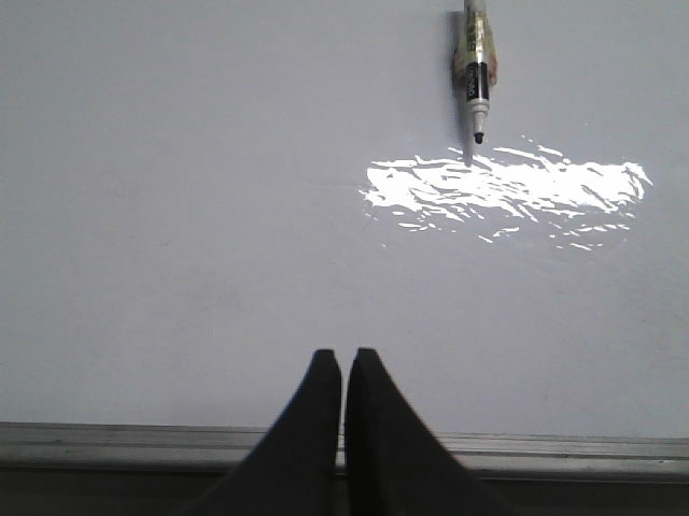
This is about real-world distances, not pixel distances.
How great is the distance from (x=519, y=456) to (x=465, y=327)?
0.072m

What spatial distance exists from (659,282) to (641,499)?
124mm

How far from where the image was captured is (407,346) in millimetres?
301

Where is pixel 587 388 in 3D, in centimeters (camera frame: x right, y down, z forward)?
(13.6, 8.5, 30.0)

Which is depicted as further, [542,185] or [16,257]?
[542,185]

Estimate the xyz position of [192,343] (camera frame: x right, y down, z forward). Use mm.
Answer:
(-85, 60, 296)

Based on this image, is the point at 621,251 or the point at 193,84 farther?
the point at 193,84

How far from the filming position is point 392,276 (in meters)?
0.316

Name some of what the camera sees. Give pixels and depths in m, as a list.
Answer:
- uncapped black marker (476, 76): 0.346 m
- board (195, 214): 0.325 m

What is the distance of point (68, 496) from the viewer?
0.267m

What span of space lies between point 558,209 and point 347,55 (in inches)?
6.99

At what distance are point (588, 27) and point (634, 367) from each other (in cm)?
24.6

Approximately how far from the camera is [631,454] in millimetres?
287

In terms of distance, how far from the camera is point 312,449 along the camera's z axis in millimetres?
75

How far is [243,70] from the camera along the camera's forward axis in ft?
1.202

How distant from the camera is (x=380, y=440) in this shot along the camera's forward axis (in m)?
0.078

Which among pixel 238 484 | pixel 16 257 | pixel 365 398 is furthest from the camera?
pixel 16 257

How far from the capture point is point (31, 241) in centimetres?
31.4
